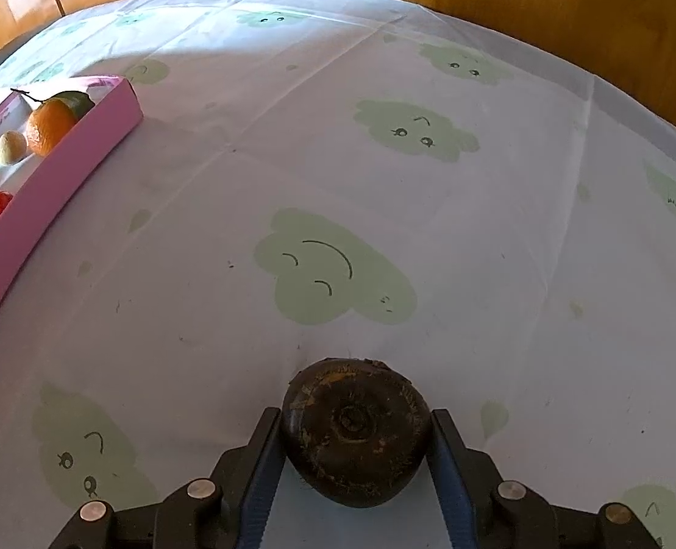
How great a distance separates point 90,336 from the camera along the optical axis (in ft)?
0.432

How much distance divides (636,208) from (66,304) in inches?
12.04

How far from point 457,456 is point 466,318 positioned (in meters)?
0.063

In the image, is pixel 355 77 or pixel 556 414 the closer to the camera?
pixel 556 414

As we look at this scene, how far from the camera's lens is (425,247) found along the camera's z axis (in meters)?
0.152

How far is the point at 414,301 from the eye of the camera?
0.459 feet

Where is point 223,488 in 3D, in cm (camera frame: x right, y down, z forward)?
(-2.7, 4.9, 7.4)

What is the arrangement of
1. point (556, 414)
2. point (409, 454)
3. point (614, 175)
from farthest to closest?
point (614, 175), point (556, 414), point (409, 454)

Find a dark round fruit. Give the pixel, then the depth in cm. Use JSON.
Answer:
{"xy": [356, 435], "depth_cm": 9.7}

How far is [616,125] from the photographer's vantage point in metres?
0.207

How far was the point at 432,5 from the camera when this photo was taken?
0.295m

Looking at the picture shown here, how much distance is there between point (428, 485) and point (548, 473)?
4.7 centimetres

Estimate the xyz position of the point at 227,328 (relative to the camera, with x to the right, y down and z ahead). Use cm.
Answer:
(-4.1, 1.9, 13.4)

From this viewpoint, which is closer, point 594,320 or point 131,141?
point 594,320

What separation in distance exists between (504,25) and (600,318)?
0.962 ft

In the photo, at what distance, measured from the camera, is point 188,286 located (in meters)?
0.143

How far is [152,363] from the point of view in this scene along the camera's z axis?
12.7 centimetres

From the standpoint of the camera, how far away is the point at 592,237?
0.513ft
